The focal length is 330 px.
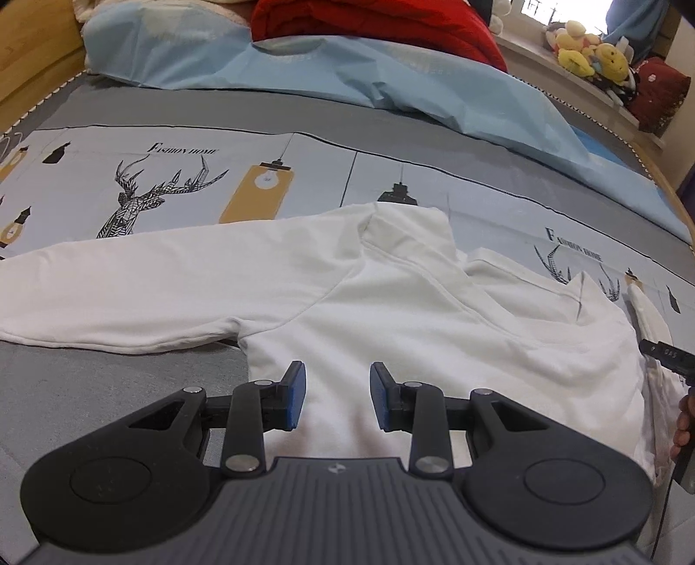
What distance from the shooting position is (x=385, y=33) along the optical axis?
485 mm

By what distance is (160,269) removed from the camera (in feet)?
0.98

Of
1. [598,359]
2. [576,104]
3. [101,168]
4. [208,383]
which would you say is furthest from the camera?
[576,104]

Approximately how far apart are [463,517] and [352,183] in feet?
1.31

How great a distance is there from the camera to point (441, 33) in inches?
18.06

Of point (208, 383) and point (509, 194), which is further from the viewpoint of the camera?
point (509, 194)

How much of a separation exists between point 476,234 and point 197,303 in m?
0.33

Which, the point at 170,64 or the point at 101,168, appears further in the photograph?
the point at 170,64

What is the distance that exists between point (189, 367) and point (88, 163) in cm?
41.4

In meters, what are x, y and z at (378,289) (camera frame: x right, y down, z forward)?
(0.034, -0.001, 0.280)

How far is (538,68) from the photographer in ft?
2.63

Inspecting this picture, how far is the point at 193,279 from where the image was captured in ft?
0.97

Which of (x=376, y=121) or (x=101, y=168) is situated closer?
(x=101, y=168)

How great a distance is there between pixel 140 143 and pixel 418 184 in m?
0.44

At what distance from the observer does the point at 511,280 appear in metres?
0.34

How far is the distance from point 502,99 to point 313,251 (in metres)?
0.51

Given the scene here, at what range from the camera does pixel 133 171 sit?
0.37 m

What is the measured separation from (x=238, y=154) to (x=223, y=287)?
0.22 meters

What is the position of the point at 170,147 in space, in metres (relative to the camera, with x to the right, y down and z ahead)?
(-0.256, -0.216, 0.409)

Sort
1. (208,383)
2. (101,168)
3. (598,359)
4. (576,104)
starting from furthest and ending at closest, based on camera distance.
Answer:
(576,104) → (101,168) → (598,359) → (208,383)

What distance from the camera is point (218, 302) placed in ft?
0.94

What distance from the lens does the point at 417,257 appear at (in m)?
0.30

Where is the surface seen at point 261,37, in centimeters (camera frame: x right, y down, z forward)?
(-17.1, -55.4, 53.3)
